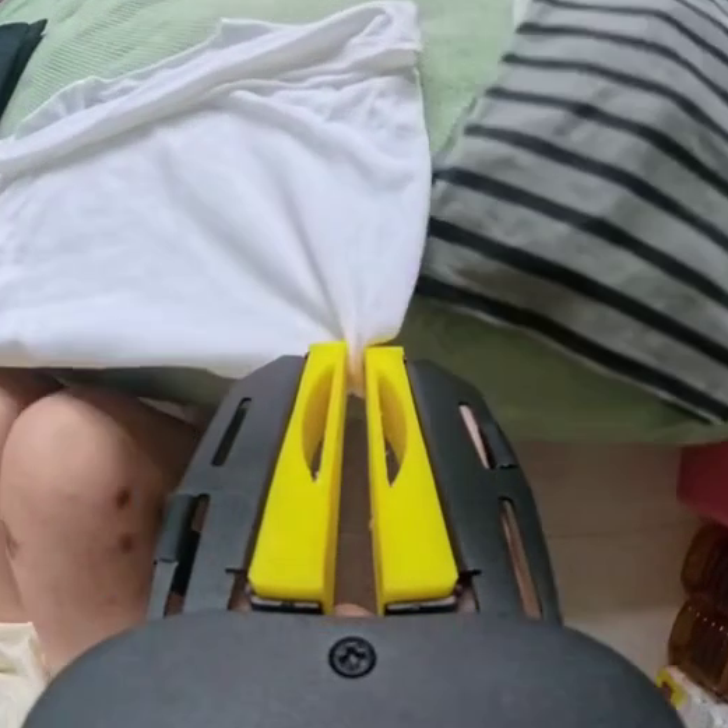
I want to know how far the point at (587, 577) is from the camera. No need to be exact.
The camera is 70 cm from the point at (587, 577).
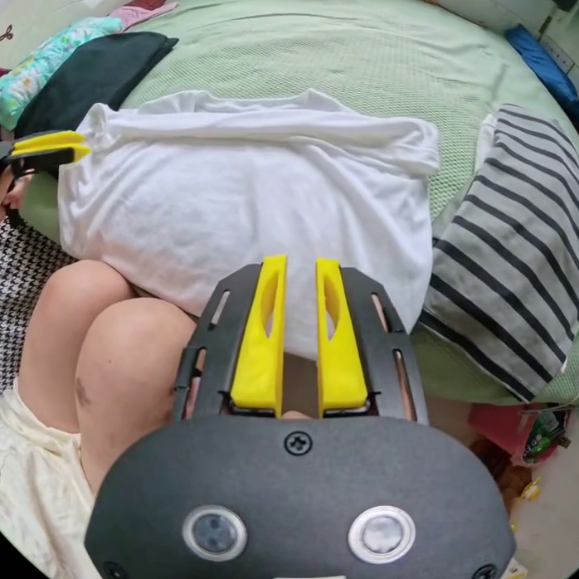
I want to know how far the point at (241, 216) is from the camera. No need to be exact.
The camera is 27 cm from the point at (241, 216).
